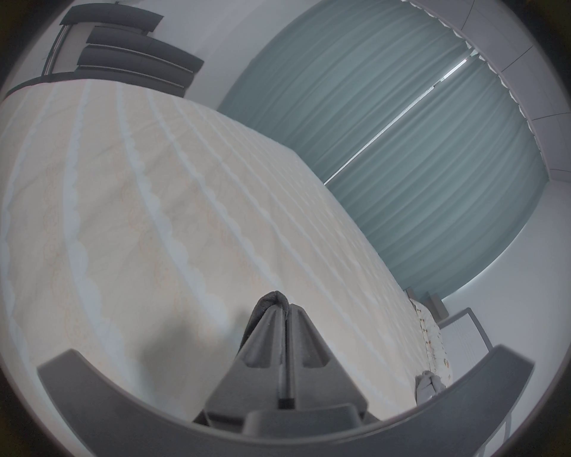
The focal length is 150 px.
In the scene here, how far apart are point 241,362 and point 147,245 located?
11.3 cm

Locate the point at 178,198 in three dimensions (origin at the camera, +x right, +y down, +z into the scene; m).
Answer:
(-0.115, -0.032, 0.144)

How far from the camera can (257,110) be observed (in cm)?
136.5

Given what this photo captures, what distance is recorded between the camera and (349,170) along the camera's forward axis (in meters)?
1.20

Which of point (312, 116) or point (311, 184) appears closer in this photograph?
point (311, 184)

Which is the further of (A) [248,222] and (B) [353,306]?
(B) [353,306]

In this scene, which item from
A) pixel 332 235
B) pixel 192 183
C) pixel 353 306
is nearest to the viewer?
pixel 192 183

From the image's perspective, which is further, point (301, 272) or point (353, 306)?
point (353, 306)

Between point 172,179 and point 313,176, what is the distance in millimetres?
884

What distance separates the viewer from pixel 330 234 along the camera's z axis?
16.65 inches

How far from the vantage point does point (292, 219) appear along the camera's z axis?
30.6cm

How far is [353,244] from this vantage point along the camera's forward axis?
1.806 feet

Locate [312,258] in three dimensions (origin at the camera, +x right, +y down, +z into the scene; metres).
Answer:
(0.048, 0.053, 0.268)

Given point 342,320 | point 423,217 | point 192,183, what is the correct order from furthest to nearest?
point 423,217 > point 342,320 > point 192,183

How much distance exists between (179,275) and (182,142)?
0.22m

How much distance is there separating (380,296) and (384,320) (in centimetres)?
11.0

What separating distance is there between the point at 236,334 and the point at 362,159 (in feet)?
4.56

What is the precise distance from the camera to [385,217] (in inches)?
46.08

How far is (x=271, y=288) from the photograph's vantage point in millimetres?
163

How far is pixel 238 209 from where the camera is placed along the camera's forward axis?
20.8cm

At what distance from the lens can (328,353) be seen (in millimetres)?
51

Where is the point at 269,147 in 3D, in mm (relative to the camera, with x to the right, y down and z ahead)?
(-67, -340, 600)

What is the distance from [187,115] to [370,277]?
2.278ft
